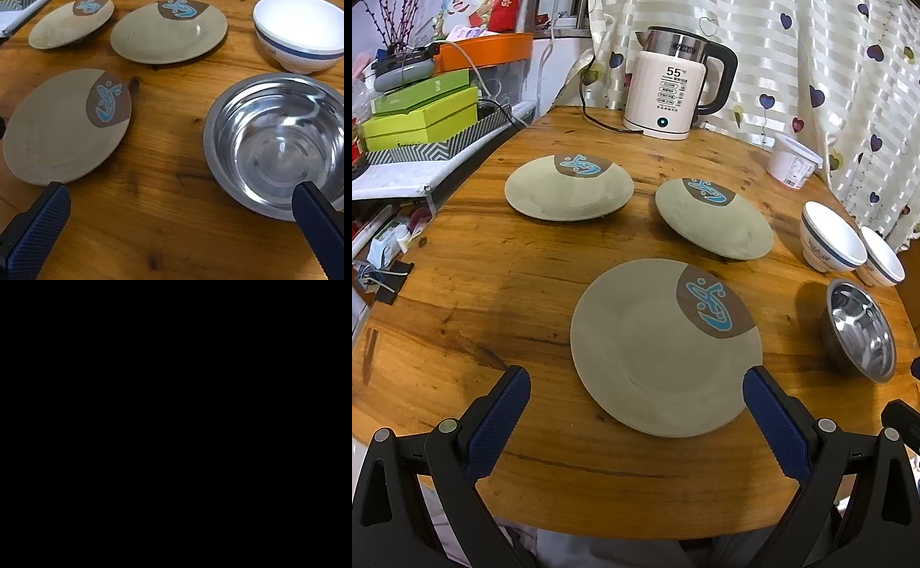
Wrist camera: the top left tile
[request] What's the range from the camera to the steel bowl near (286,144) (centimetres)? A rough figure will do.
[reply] 21cm from the camera.
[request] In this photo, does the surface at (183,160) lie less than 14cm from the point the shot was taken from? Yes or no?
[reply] No
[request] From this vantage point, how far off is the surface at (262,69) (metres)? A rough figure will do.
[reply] It's roughly 0.27m from the lens.
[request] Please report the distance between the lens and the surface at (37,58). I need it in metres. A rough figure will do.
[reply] The surface at (37,58) sits about 0.36m away.
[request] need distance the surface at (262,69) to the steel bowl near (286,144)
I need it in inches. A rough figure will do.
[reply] Straight line: 4in.
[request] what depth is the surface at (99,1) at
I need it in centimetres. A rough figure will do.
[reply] It's about 40cm away.
